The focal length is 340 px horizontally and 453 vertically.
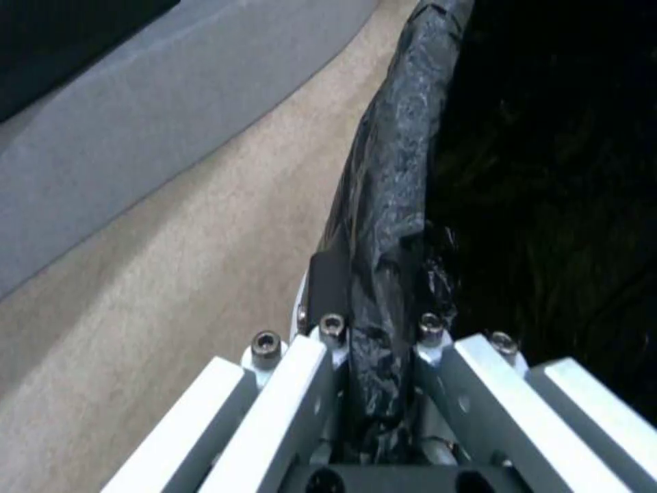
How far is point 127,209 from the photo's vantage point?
1.696ft

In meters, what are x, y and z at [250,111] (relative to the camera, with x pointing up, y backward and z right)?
(0.182, -0.599, -0.138)

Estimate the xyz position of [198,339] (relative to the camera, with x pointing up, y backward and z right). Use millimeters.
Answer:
(-94, -447, -174)

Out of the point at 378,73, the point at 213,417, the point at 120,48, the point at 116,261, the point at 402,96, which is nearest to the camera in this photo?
the point at 213,417

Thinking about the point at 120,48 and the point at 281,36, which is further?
the point at 281,36

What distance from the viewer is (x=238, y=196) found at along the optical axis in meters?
0.551

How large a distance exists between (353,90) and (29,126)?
523mm

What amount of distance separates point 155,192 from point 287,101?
27.5cm

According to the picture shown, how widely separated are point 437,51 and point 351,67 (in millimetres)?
652

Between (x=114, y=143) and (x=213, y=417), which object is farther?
(x=114, y=143)

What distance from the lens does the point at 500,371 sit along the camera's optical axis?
7.7cm

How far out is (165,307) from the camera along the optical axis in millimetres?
461

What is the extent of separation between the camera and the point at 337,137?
629 mm

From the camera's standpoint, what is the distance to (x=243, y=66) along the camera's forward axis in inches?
21.14

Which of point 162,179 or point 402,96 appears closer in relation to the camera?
point 402,96

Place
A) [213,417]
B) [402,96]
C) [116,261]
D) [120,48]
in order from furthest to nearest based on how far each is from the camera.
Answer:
[116,261] → [120,48] → [402,96] → [213,417]

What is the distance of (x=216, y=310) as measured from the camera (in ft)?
1.530

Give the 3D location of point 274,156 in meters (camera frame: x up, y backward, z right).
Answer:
(0.121, -0.596, -0.096)

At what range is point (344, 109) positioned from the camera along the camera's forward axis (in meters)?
0.663

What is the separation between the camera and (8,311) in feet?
1.430

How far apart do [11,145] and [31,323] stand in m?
0.182

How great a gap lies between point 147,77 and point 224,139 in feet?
0.539

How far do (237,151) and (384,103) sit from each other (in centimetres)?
52.2
